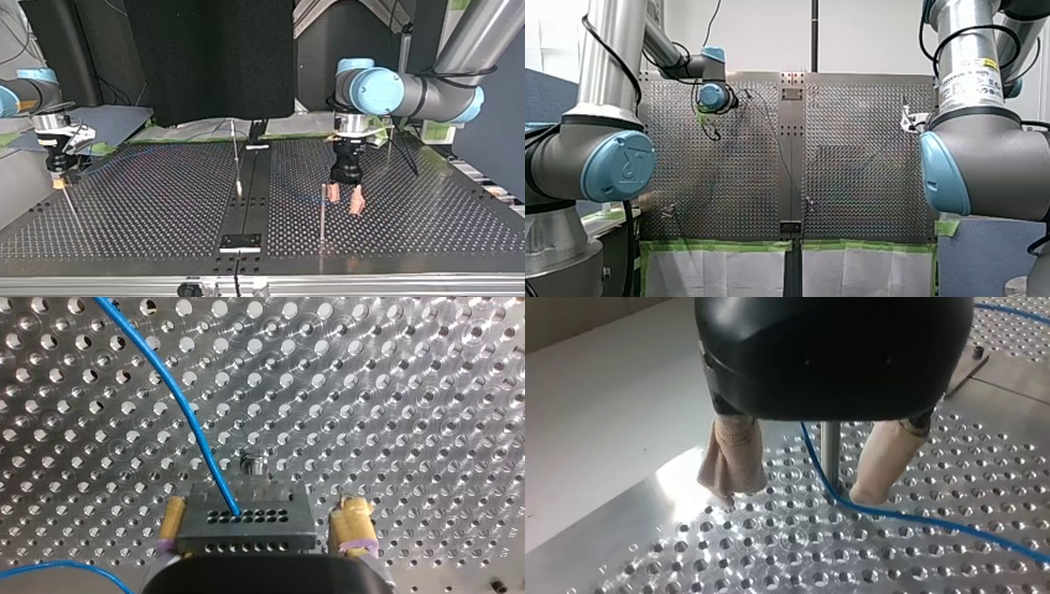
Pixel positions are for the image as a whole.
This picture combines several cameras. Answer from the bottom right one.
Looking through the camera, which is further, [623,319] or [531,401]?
[623,319]

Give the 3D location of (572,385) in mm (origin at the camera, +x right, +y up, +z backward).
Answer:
(-1009, 331, -1738)

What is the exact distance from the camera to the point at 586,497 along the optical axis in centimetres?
121.7

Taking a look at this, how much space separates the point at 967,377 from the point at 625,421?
141.9cm

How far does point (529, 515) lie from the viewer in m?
1.167

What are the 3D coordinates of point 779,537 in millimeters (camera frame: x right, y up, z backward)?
(-8, -51, -240)

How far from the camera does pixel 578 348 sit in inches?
79.58

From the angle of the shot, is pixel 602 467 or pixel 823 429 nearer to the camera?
pixel 823 429

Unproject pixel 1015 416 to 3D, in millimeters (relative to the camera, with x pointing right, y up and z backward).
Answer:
(188, 34, -317)

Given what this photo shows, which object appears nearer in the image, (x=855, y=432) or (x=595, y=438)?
(x=855, y=432)

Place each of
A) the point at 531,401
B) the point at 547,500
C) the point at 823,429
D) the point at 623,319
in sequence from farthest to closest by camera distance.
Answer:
the point at 623,319
the point at 531,401
the point at 547,500
the point at 823,429

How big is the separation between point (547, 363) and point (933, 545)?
7.256 ft

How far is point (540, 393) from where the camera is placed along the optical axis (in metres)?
1.702

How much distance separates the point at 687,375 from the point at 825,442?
1.643 meters

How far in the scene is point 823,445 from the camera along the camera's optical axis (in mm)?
240

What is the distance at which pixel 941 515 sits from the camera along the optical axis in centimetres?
24.6

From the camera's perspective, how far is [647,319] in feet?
7.425

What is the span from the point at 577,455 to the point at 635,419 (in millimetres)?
261

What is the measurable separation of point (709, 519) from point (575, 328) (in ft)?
7.697

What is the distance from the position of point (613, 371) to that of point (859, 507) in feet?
6.093

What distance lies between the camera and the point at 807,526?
245 millimetres

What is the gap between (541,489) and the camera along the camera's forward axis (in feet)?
4.099

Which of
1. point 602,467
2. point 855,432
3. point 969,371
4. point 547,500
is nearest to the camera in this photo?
point 855,432
